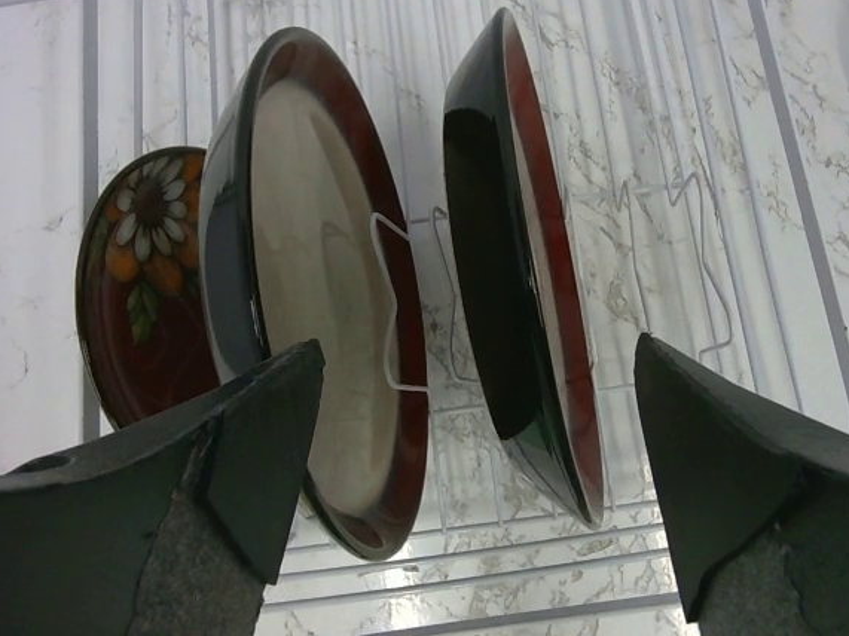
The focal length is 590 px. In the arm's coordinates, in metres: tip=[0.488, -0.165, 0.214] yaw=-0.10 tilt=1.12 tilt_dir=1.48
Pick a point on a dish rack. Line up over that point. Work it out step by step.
Dish rack: at (641, 20)
Going straight down, the gripper lands at: (477, 359)
Gap right in the picture ≈ 0.104 m
Gap up in the picture ≈ 0.244 m
Picture right, in the arm's axes = (cos(yaw), sin(yaw)) = (cos(-0.10), sin(-0.10)) = (0.995, -0.100)
Picture up, in the arm's axes = (-sin(yaw), cos(yaw)) = (0.100, 0.995)
Move = gap right × picture right + gap up × picture up = 0.104 × (0.995, -0.100) + 0.244 × (0.100, 0.995) = (0.128, 0.232) m
New position = tip + move = (0.488, -0.165) + (0.128, 0.232) = (0.616, 0.067) m
Distance to move = √(0.128² + 0.232²) = 0.265 m
Lined up before moving (within 0.02 m)? 0.265 ≥ 0.02, so no
